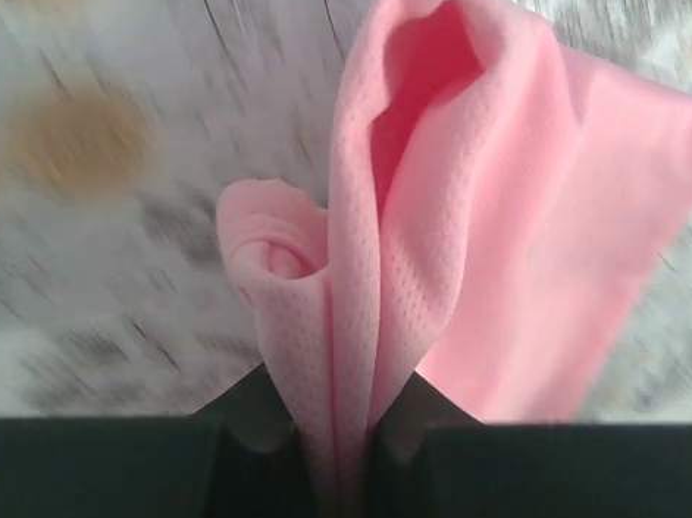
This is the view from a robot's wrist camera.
deeper of the point at 539,245 and the point at 381,75 = the point at 539,245
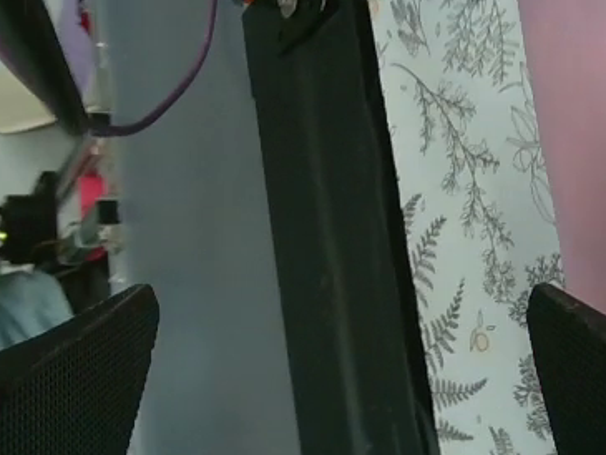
deeper of the point at 228,294 and the point at 151,45 = the point at 151,45
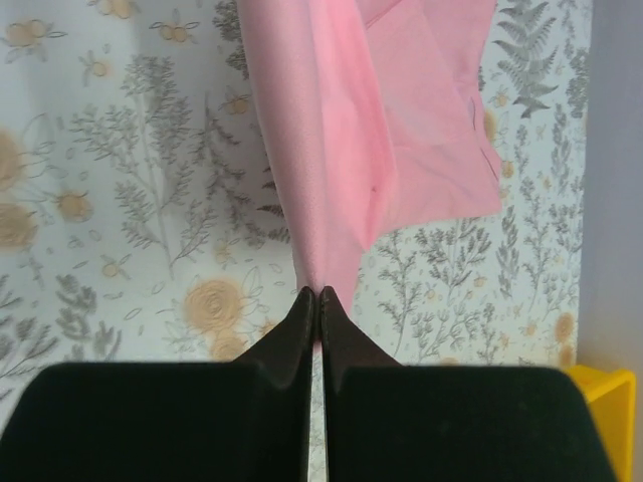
deeper of the point at 266,339 and the point at 603,224 = the point at 603,224
